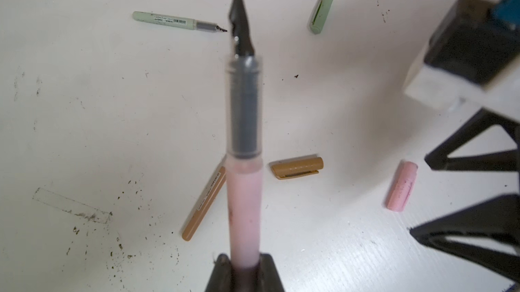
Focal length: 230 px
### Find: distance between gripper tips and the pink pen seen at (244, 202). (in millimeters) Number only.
36

